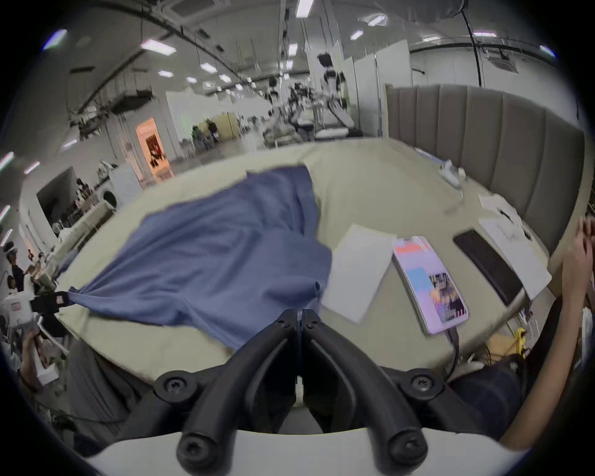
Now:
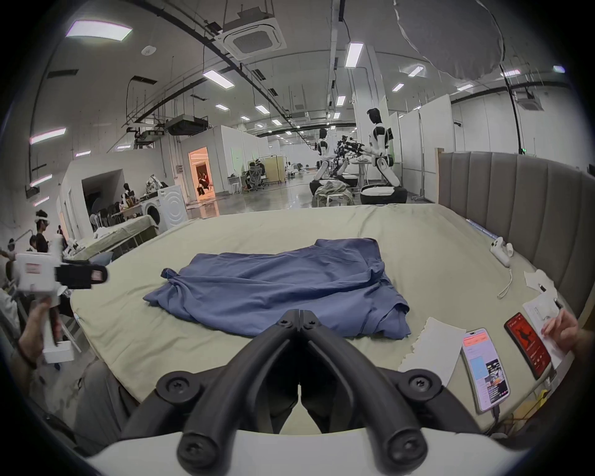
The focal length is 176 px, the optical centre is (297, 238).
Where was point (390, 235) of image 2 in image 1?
[328, 164]
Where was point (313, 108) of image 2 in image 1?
[264, 60]
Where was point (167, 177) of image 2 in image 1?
[118, 158]
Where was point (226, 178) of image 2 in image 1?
[177, 144]
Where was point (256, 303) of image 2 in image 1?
[186, 237]
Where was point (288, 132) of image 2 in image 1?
[239, 86]
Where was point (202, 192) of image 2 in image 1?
[155, 164]
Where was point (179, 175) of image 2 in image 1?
[129, 153]
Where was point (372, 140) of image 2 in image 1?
[322, 83]
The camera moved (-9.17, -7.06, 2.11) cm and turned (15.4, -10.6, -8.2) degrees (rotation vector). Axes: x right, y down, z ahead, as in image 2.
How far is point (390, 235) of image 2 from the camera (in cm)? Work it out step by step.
Match in image 1: (328, 164)
Lens distortion: too large to triangulate
Depth ≈ 59.3 cm
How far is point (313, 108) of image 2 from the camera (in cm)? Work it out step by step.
Match in image 1: (264, 60)
Lens distortion: too large to triangulate
Depth ≈ 708.2 cm
